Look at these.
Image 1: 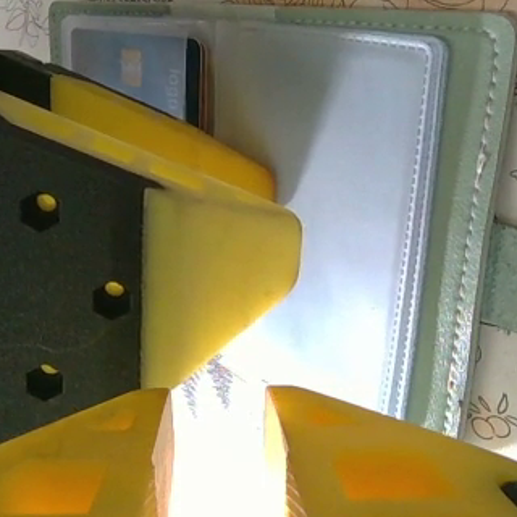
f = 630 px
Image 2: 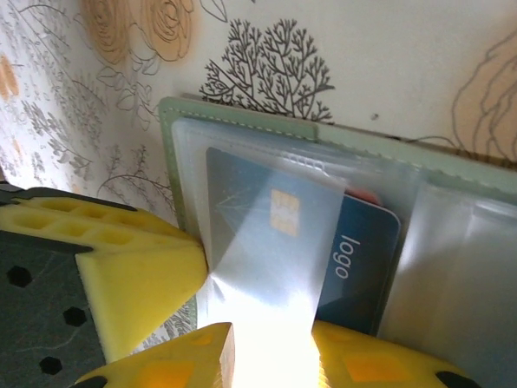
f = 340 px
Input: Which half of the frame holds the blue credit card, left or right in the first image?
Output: Left
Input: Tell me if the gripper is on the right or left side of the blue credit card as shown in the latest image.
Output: Left
